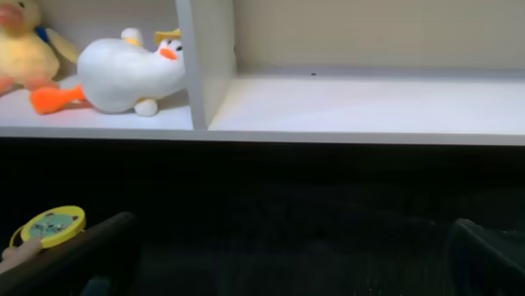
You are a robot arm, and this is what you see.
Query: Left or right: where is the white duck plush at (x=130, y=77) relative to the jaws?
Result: Left.
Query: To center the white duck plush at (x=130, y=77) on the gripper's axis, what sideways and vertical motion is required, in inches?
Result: Left: 6.2 inches, down: 1.3 inches.
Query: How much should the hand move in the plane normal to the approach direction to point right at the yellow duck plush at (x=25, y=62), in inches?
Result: Left: 12.1 inches, down: 1.5 inches.
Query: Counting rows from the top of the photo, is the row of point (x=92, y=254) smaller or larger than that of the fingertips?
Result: Larger.
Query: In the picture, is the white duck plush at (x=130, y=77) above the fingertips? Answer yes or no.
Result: Yes.
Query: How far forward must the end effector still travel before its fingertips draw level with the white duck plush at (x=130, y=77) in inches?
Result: 8.2 inches.
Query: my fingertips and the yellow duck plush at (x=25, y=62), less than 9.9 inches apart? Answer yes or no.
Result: No.
